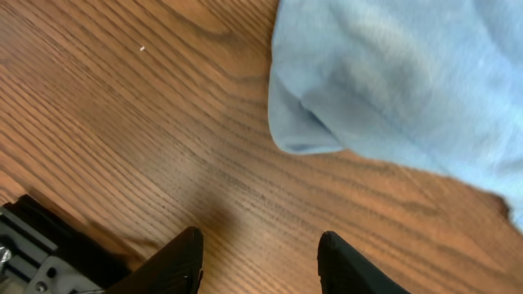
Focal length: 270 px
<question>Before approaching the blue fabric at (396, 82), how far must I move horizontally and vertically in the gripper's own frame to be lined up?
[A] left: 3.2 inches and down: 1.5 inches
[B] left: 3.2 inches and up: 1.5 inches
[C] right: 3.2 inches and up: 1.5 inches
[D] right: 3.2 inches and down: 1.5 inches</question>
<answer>C</answer>
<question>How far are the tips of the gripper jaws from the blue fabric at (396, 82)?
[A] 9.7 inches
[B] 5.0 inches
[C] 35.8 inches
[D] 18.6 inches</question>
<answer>B</answer>
